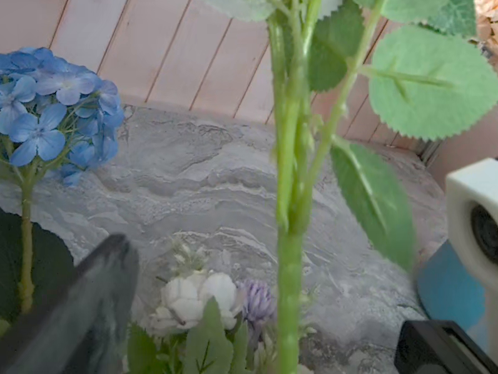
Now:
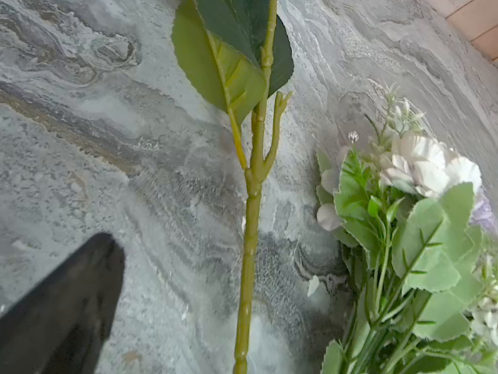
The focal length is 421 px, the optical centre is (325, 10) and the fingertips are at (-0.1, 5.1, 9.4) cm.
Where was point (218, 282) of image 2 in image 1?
out of view
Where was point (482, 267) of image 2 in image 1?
[250, 362]
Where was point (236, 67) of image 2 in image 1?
out of view
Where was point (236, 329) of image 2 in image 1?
out of view
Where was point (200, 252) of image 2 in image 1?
out of view
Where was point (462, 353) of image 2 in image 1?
out of view
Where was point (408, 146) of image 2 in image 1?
[167, 294]
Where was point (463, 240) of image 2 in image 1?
[228, 347]
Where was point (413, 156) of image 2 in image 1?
[171, 301]
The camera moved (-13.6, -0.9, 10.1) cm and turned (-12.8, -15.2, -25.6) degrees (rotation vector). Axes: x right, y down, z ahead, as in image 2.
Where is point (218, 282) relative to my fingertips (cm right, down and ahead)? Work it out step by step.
Same point in image 1: out of view, so can't triangulate
Estimated depth ≈ 23.0 cm
Right of the camera ≈ -5.8 cm
Down from the camera ≈ 13.9 cm
Offset = (right, down, depth) − fingertips = (-5.8, 13.9, 23.0) − (-0.1, 5.1, 9.4) = (-5.7, 8.8, 13.6) cm
Is that point where the fingertips would close? no
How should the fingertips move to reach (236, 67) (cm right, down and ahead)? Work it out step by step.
Same point in image 1: out of view, so can't triangulate
Estimated depth ≈ 25.4 cm
Right of the camera ≈ -5.4 cm
Down from the camera ≈ 3.2 cm
Offset = (right, down, depth) − fingertips = (-5.4, 3.2, 25.4) − (-0.1, 5.1, 9.4) = (-5.3, -1.9, 16.0) cm
Is that point where the fingertips would close? no
